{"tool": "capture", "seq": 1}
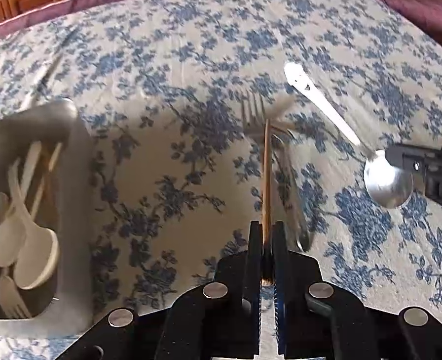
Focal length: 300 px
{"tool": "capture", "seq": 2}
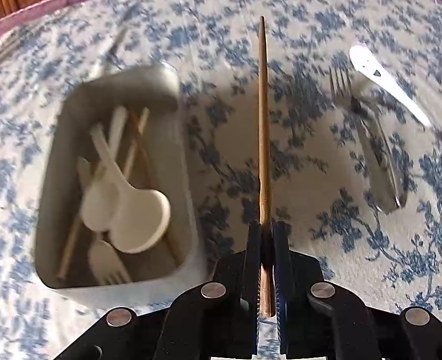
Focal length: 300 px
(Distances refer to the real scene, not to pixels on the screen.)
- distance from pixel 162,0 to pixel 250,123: 37.9 centimeters
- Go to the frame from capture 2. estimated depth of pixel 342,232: 22.4 centimeters
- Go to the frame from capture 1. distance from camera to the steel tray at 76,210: 22.0 centimeters
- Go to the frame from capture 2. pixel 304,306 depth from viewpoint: 7.8 centimeters
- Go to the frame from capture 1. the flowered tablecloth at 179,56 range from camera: 40.0 centimeters
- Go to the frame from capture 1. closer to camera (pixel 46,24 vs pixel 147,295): pixel 147,295
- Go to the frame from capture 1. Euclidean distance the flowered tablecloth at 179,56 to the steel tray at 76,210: 27.1 centimeters
